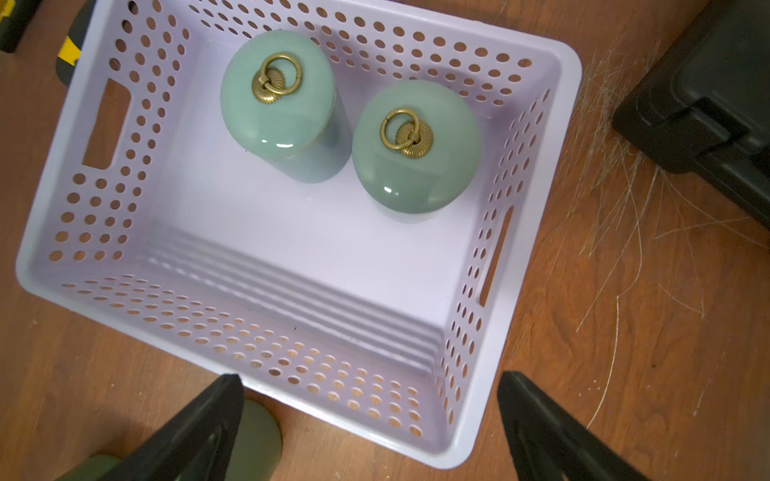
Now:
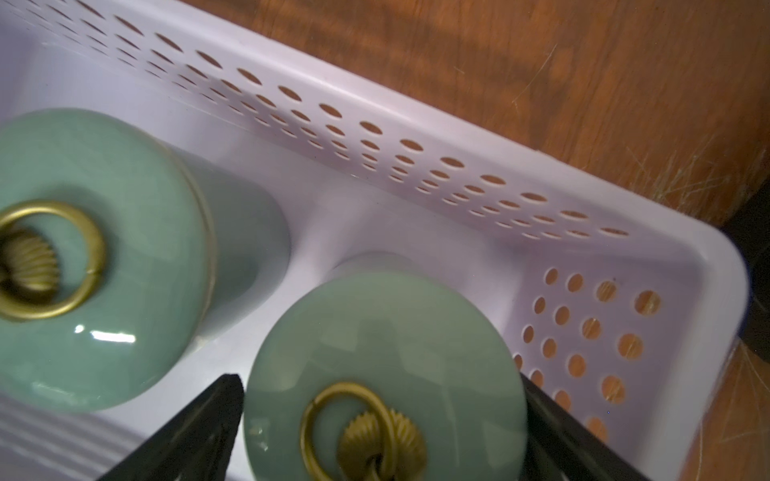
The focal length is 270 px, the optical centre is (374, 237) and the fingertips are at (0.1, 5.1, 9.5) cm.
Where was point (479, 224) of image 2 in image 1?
[468, 106]
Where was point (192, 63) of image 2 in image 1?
[309, 19]
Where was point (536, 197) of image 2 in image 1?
[482, 51]
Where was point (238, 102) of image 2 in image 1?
[325, 43]
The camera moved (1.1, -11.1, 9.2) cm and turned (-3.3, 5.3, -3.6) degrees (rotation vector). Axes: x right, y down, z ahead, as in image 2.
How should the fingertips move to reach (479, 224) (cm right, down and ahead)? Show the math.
Match in image 1: (468, 106)
Lens distortion: small, but non-square pixels can throw off triangulation
Depth ≈ 14.5 cm
Right of the camera = (x - centre x) · depth / focal length = (479 - 374) · 14.5 / 270 = 5.6 cm
Down from the camera = (y - centre y) · depth / focal length = (224 - 237) · 14.5 / 270 = -0.7 cm
Offset = (right, down, depth) - fingertips = (5.6, -0.7, 14.5) - (0.1, 5.1, 9.5) = (5.5, -5.8, 5.0) cm
Would the fingertips close on that exact spot? no
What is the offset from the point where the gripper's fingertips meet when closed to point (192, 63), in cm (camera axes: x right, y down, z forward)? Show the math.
Match in image 1: (309, 19)
Lens distortion: small
Corrected for the turn = (309, 19) rotated by (3.3, -5.3, 3.6) degrees = (293, -19)
Parallax in x = 293 - 192 = 101 px
Pixels from centre = 293 - 374 = -81 px
Depth = (focal length · move right - pixels from centre · move ahead) / parallax = (270 · 1.1 - (-81) · 9.2) / 101 = (297 - (-745.2)) / 101 = 1042.2 / 101 = 10.3 cm
Right of the camera ≈ -6.9 cm
Down from the camera ≈ -6.2 cm
Offset = (right, down, depth) - fingertips = (-6.9, -6.2, 10.3) - (0.1, 5.1, 9.5) = (-7.0, -11.3, 0.8) cm
Would the fingertips close on that exact spot? no
